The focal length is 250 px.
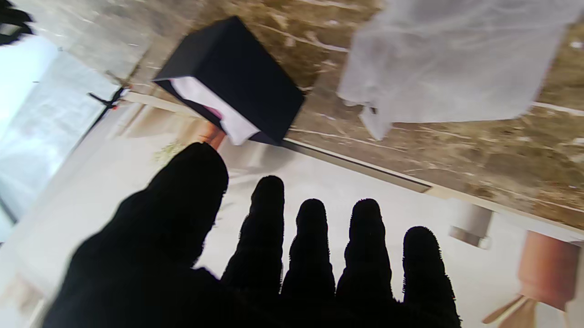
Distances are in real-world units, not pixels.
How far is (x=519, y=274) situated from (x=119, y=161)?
105.3cm

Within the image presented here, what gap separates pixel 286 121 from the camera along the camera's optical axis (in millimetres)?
310

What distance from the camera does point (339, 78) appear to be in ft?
0.84

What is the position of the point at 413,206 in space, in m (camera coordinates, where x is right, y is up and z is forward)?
(0.225, -0.072, 0.474)

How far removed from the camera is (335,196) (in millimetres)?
539

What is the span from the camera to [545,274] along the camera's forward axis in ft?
1.19

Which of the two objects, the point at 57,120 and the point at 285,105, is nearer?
the point at 285,105

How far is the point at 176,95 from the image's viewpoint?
330 mm

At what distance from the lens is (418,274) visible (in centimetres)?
11.5

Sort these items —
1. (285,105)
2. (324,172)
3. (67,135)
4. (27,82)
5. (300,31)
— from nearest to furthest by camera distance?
(300,31)
(285,105)
(324,172)
(67,135)
(27,82)

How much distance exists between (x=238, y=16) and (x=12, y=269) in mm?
1166

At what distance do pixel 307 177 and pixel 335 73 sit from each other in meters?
0.35

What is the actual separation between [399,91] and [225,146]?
0.57 meters

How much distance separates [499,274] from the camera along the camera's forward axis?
1.264ft

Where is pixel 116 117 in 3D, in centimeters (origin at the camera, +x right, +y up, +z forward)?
(-67.8, 19.2, 93.4)

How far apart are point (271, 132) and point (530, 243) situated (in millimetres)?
439

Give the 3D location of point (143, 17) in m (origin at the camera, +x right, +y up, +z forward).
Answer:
(-0.199, 0.198, 0.322)

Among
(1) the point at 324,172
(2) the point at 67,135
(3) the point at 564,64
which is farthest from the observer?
(2) the point at 67,135

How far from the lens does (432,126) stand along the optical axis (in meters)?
0.26

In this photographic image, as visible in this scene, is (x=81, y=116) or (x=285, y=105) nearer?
(x=285, y=105)

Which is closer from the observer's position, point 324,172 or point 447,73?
point 447,73

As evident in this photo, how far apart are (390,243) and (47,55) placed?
2927 mm

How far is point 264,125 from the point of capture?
287mm
